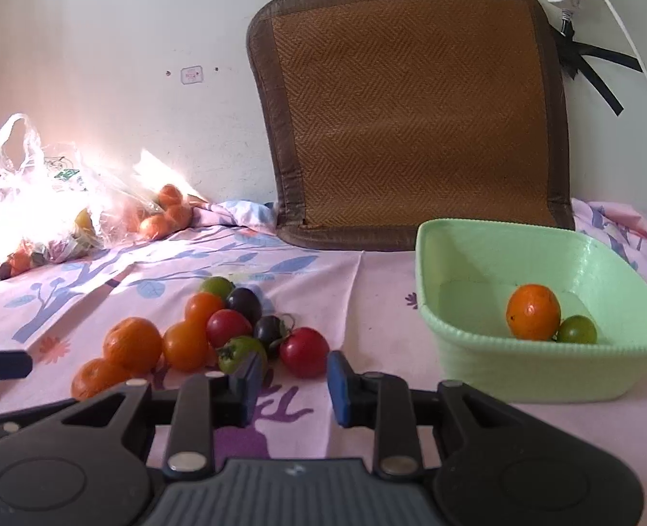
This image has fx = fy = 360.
Operator: In this photo, does the point at column 541, row 59 lie less than 0.1 m from the point the shot was taken from? Yes or no?
Robot: no
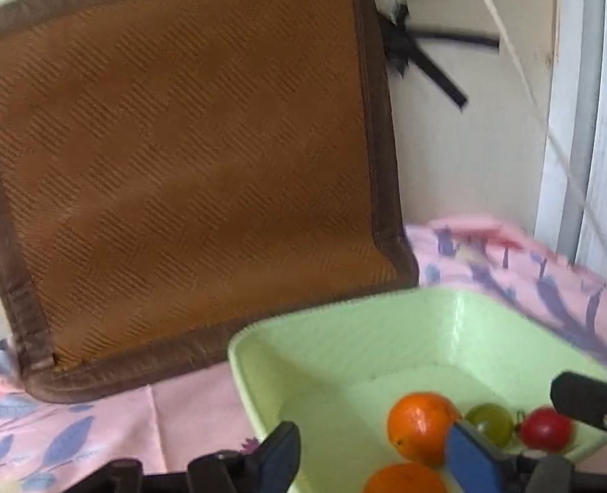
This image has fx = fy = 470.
Operator: In this photo, does the point at column 320, row 377 lie less than 0.6 m from the point the shot was taken from? Yes or no?
Robot: yes
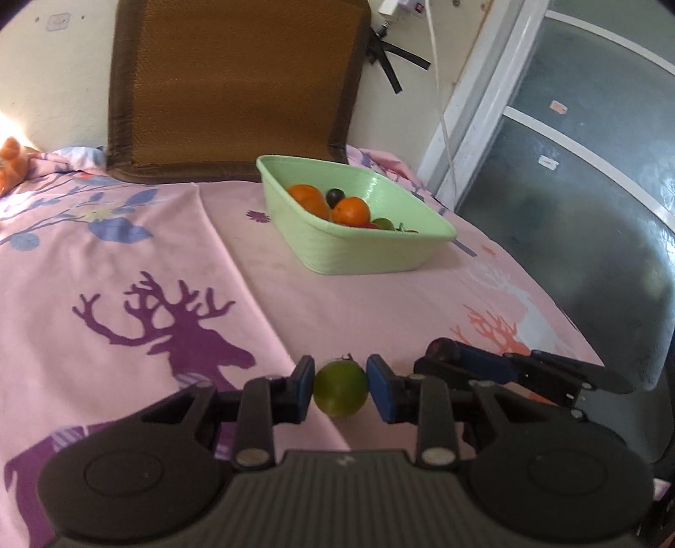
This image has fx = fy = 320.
Operator: In this photo, does the point at column 568, row 359 lie less than 0.07 m from the point the shot was taken from? Yes or no?
Robot: no
